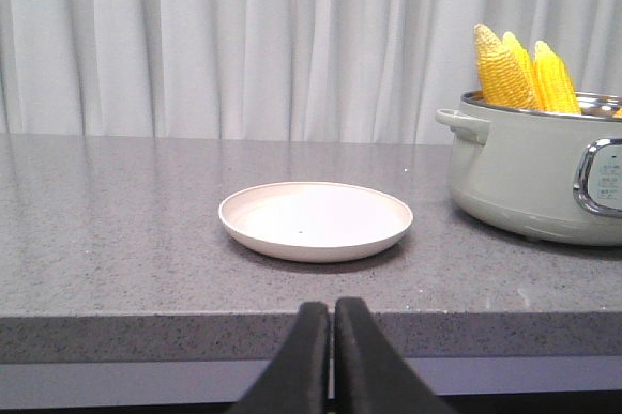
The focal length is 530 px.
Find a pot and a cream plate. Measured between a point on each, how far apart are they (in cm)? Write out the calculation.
Pot: at (594, 179), depth ~ 47.8 cm
Cream plate: at (304, 221), depth ~ 55.6 cm
Offset in the image plane ~ 26.7 cm
Depth offset = 55.6 - 47.8 = 7.8 cm
Total distance = sqrt(offset in the image plane**2 + depth offset**2) = sqrt(26.7**2 + 7.8**2) = 27.8 cm
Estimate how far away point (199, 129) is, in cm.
97.9
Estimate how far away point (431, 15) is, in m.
0.95
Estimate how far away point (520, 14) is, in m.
0.97
